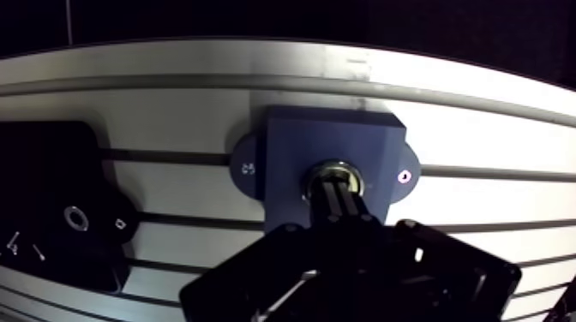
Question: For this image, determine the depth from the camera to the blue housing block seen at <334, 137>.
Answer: 16.8 cm

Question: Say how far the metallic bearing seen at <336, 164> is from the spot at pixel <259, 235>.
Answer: 8.8 cm

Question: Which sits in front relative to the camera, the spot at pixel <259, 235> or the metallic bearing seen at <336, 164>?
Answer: the metallic bearing seen at <336, 164>

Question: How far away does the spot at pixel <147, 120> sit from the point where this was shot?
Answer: 19.3 cm

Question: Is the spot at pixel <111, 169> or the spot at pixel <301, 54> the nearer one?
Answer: the spot at pixel <301, 54>

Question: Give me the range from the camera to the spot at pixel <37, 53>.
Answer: 17.1 cm

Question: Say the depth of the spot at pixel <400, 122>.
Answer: 17.2 cm

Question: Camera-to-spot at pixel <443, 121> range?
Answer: 18.7 cm

